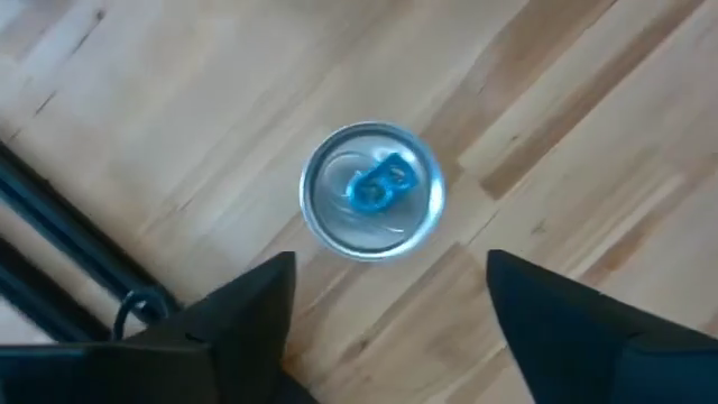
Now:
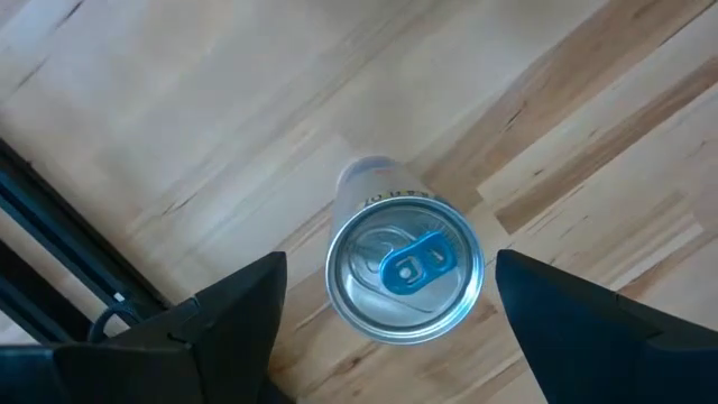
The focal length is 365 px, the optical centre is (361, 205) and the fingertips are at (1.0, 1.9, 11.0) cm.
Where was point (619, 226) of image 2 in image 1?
[599, 184]
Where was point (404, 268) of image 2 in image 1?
[371, 190]
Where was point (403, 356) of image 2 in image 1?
[410, 333]
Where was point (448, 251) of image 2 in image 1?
[408, 169]
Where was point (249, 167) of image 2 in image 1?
[243, 164]
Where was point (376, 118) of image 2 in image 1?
[354, 106]
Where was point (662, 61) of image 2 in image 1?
[610, 25]
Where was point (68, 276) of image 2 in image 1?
[87, 282]
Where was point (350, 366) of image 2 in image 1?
[359, 349]
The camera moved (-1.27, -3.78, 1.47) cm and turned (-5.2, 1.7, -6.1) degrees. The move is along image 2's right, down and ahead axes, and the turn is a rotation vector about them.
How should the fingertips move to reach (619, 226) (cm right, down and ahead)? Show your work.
In image 1: (599, 184)
Lens distortion: small
Without the rotation = (599, 184) rotated by (5.2, -1.7, 6.1) degrees = (588, 176)
Disparity in y = 176 - 226 = -50 px
Pixels from centre = 176 - 205 = -29 px
Depth = (focal length * move down - pixels from centre * move ahead) / disparity = (365 * (-3.78) - (-29) * 1.47) / (-50) = (-1379.7 - (-42.63)) / (-50) = -1337.07 / (-50) = 26.7 cm
Right of the camera: about 19.1 cm
Down from the camera: about 1.5 cm
Offset = (right, down, depth) - fingertips = (19.1, 1.5, 26.7) - (1.0, 1.9, 11.0) = (18.1, -0.4, 15.7) cm
Would the fingertips close on that exact spot? no
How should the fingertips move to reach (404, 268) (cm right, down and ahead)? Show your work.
In image 1: (371, 190)
Lens distortion: small
Without the rotation = (371, 190) rotated by (5.2, -1.7, 6.1) degrees = (364, 157)
Disparity in y = 157 - 268 = -111 px
Pixels from centre = 157 - 205 = -48 px
Depth = (focal length * move down - pixels from centre * move ahead) / disparity = (365 * (-3.78) - (-48) * 1.47) / (-111) = (-1379.7 - (-70.56)) / (-111) = -1309.14 / (-111) = 11.8 cm
Right of the camera = (x - centre x) * depth / focal length = (404 - 361) * 11.8 / 365 = 1.4 cm
Down from the camera = (y - centre y) * depth / focal length = (268 - 205) * 11.8 / 365 = 2.0 cm
Offset = (right, down, depth) - fingertips = (1.4, 2.0, 11.8) - (1.0, 1.9, 11.0) = (0.4, 0.1, 0.8) cm
Would the fingertips close on that exact spot? maybe
